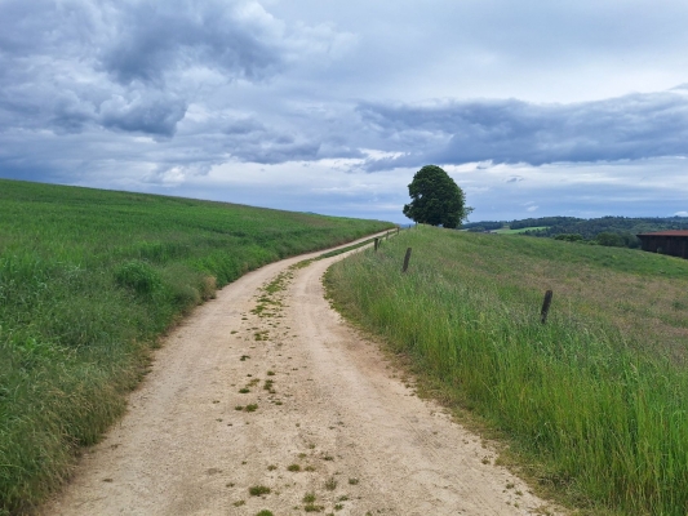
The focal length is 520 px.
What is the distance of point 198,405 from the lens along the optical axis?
7.96 meters

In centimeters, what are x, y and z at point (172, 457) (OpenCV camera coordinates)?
(-206, 240, 621)

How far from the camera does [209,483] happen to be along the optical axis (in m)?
5.60

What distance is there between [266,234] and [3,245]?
83.5 feet

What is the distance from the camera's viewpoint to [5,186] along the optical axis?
56718 millimetres

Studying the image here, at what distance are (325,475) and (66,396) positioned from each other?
344 cm

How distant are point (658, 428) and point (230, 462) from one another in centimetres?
476

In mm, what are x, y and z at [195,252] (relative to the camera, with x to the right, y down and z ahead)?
(-6526, -252, 22741)

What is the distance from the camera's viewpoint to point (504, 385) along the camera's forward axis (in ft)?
26.0

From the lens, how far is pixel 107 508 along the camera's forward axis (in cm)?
511

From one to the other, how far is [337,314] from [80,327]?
776 centimetres

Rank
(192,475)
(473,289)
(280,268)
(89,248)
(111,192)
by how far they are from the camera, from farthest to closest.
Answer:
1. (111,192)
2. (280,268)
3. (89,248)
4. (473,289)
5. (192,475)

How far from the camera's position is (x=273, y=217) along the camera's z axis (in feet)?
224

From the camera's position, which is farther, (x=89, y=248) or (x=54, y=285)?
(x=89, y=248)

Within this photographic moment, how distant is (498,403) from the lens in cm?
773

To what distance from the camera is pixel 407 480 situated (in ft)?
18.9

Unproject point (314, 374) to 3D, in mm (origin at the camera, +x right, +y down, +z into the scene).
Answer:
(-553, 2170, 9654)

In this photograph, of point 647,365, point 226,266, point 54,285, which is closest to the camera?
point 647,365

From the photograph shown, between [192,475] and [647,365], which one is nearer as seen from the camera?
[192,475]

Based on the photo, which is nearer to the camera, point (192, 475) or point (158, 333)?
point (192, 475)

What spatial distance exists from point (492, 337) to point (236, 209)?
6631 centimetres

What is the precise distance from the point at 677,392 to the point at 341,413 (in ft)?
14.4

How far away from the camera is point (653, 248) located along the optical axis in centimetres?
7375
